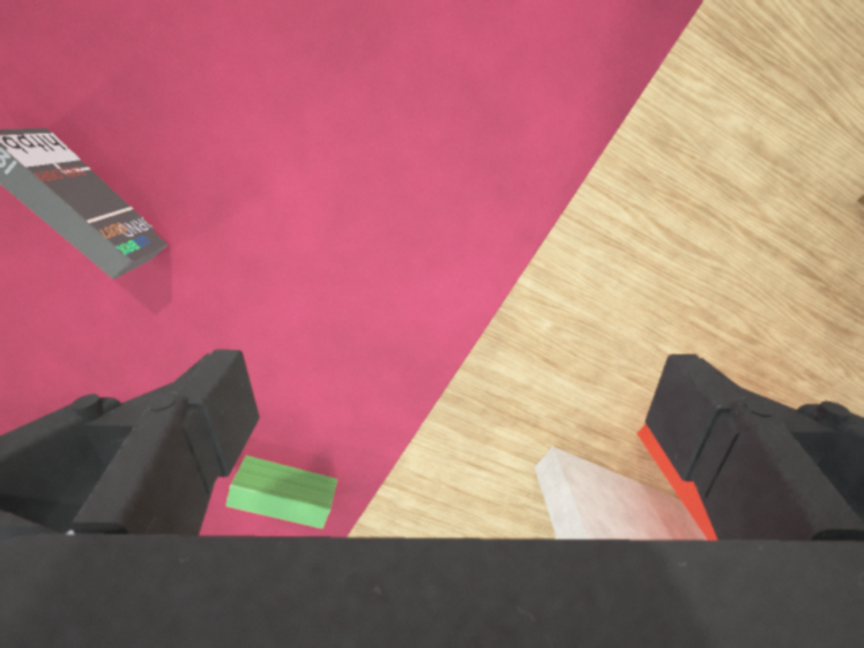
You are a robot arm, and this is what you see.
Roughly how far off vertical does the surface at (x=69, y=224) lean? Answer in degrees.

90°

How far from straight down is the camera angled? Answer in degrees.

27°

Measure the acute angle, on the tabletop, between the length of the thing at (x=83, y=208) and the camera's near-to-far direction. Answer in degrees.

35°

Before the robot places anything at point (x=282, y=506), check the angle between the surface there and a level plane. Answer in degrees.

1°

